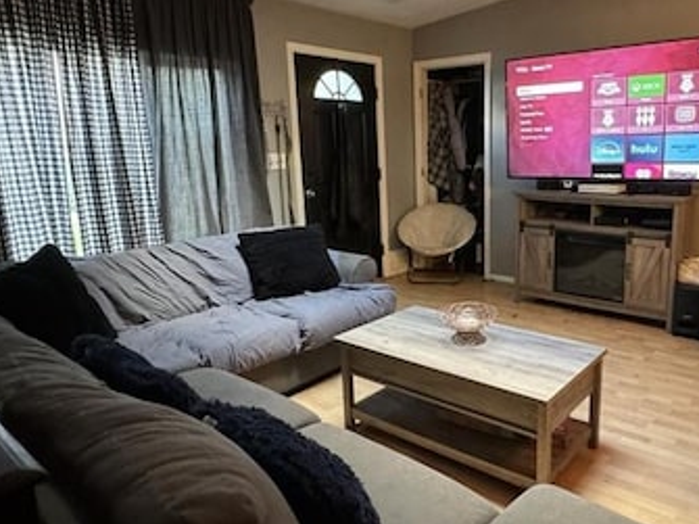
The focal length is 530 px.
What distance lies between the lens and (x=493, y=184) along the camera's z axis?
4809 millimetres

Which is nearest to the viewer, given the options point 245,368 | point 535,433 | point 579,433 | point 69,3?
point 535,433

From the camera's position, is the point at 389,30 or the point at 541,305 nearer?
the point at 541,305

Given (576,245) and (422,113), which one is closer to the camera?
(576,245)

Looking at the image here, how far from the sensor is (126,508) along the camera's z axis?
0.79 metres

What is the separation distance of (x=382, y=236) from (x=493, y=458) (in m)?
3.37

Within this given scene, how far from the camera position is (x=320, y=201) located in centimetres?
471

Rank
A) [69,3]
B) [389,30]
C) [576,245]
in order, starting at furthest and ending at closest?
[389,30] → [576,245] → [69,3]

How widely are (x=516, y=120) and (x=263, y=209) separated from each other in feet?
6.84

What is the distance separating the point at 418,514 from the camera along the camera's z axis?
1.25 metres

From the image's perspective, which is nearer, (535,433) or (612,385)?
(535,433)

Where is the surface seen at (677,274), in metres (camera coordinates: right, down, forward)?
(2.23, 0.09, 3.26)

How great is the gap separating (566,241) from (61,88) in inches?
133

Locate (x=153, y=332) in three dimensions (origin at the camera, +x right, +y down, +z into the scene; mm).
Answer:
(-855, 322, 2714)

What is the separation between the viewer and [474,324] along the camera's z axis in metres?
2.19

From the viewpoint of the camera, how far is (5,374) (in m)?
1.29

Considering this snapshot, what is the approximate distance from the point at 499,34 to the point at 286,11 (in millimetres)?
1782

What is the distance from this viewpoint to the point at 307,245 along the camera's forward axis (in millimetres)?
3401

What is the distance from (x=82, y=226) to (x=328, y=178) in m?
1.91

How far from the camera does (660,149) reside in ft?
10.9

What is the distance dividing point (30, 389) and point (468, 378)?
129 centimetres

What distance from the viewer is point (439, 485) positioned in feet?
4.45

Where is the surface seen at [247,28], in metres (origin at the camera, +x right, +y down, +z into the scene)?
(-0.65, -1.63, 3.89)
